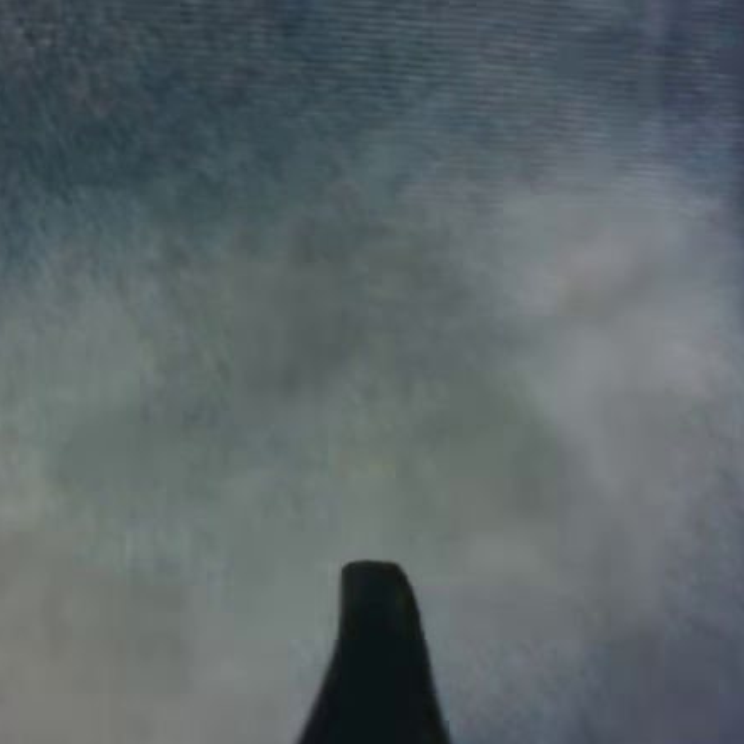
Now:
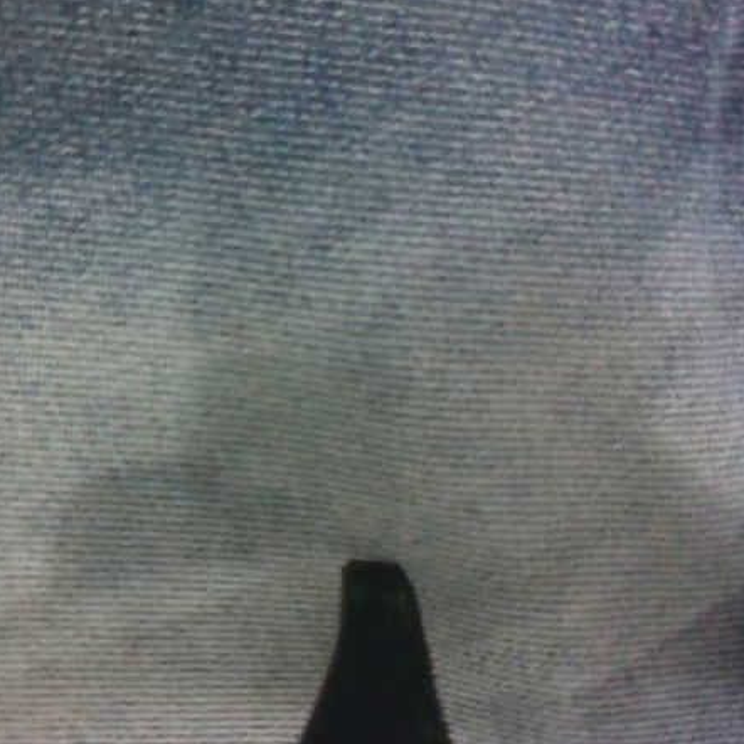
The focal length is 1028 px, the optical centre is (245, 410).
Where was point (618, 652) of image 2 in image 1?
[590, 543]
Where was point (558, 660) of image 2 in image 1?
[545, 547]
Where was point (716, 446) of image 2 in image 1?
[660, 392]
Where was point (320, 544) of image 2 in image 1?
[375, 456]
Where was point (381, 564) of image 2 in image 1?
on the gripper
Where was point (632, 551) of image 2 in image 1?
[599, 467]
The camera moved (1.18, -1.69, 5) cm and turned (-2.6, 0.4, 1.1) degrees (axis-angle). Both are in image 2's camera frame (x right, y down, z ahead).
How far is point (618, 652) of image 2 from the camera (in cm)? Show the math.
In image 1: (590, 543)
Lens distortion: small
With the camera's turn undone = (590, 543) rotated by (2.6, -0.4, -1.1) degrees = (582, 489)
Parallax in y = 489 - 652 = -163 px
Pixels from centre = 489 - 410 = 79 px
Depth = (focal length · move down - pixels from centre · move ahead) / parallax = (1028 · (-1.69) - 79 · 5) / (-163) = (-1737.32 - 395) / (-163) = -2132.32 / (-163) = 13.1 cm
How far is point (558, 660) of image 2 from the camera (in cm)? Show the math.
In image 1: (545, 547)
Lens distortion: small
With the camera's turn undone = (545, 547) rotated by (2.6, -0.4, -1.1) degrees = (538, 494)
Parallax in y = 494 - 660 = -166 px
Pixels from centre = 494 - 410 = 84 px
Depth = (focal length · move down - pixels from centre · move ahead) / parallax = (1028 · (-1.69) - 84 · 5) / (-166) = (-1737.32 - 420) / (-166) = -2157.32 / (-166) = 13.0 cm
